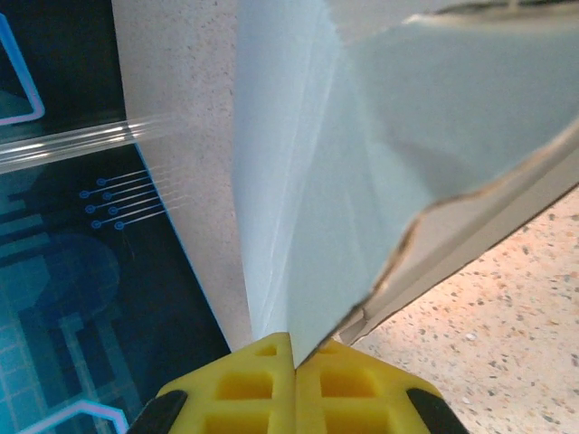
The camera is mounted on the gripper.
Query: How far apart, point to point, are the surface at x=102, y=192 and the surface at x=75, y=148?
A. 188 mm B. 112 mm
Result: B.
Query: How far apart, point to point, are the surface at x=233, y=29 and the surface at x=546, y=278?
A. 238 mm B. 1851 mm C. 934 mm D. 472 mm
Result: A.
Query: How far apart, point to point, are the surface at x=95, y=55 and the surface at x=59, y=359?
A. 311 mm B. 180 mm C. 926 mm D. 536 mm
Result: D.
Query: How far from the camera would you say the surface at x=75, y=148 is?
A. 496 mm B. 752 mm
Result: B.
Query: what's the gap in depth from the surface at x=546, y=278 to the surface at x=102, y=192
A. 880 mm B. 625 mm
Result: B.
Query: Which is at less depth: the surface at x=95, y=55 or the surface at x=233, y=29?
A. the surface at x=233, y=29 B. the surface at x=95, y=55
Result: A.
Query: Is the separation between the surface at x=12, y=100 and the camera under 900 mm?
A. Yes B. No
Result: A.
